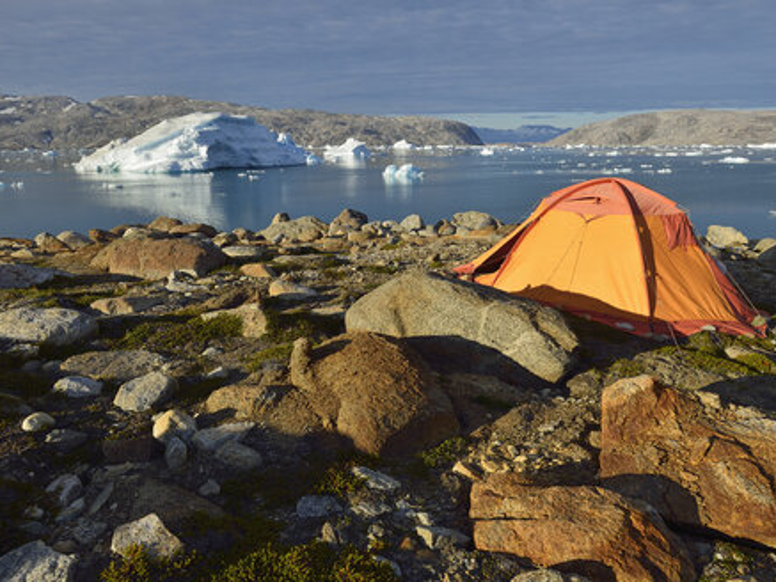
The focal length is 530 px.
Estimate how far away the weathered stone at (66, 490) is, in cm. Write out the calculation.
Edges: (54, 500), (78, 476)
True size ≈ 29.7 cm
Size in pixels = sqrt((78 - 54)^2 + (500 - 476)^2) = 34 px
Distance from the camera = focal length * true size / size in pixels = 530 * 29.7 / 34 = 463.0 cm
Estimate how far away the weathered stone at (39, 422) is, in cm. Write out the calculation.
Edges: (20, 427), (54, 419)
True size ≈ 37.2 cm
Size in pixels = sqrt((54 - 20)^2 + (427 - 419)^2) = 35 px
Distance from the camera = focal length * true size / size in pixels = 530 * 37.2 / 35 = 563.3 cm
